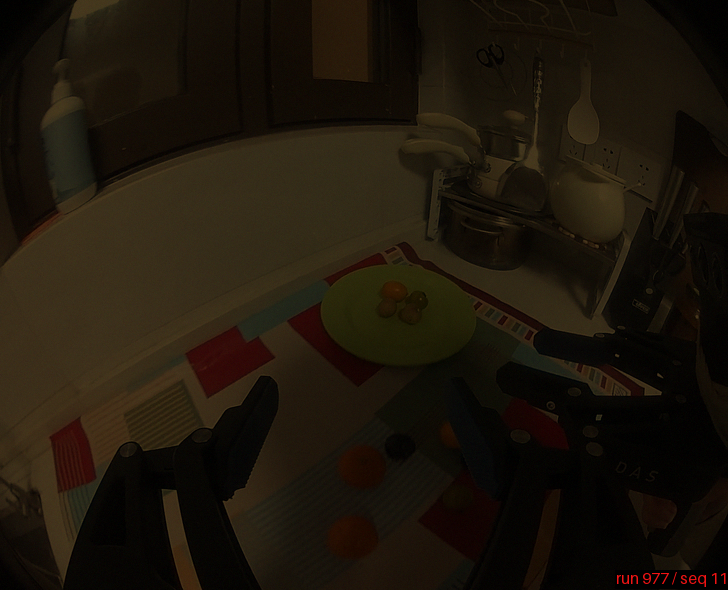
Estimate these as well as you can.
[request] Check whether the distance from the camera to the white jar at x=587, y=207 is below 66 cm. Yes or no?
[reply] yes
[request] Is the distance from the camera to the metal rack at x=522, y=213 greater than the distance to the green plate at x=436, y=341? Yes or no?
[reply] yes
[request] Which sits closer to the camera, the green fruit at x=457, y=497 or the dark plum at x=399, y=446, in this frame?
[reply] the green fruit
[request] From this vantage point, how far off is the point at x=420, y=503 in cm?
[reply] 20.3 cm
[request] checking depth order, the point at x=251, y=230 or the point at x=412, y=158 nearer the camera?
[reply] the point at x=251, y=230
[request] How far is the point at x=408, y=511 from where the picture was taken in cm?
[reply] 19.7 cm
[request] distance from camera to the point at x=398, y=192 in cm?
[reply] 49.9 cm
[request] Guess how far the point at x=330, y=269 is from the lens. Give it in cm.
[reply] 45.0 cm
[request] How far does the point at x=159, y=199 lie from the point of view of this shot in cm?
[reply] 23.2 cm
